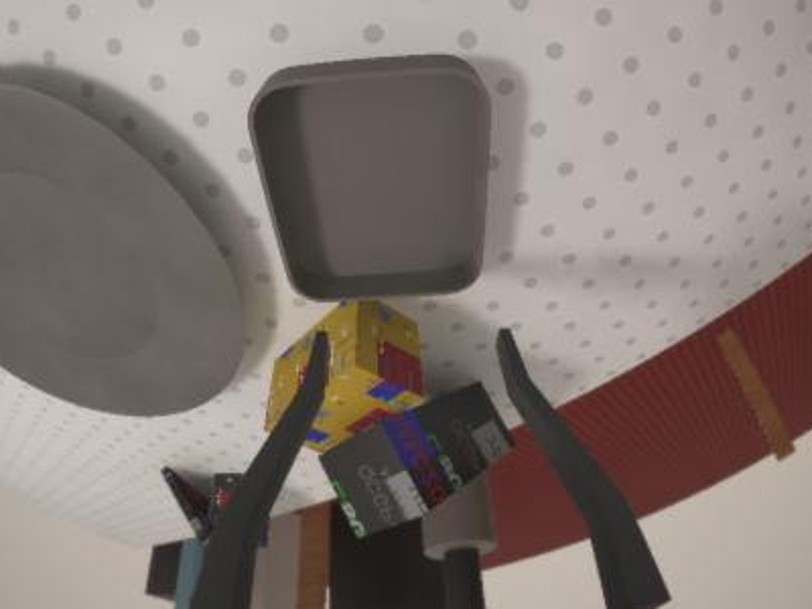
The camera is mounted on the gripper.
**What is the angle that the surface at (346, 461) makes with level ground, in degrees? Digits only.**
55

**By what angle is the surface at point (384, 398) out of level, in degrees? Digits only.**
0

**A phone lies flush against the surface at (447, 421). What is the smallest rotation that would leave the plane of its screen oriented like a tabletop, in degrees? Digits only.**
90

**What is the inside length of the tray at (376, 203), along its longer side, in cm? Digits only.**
9.6

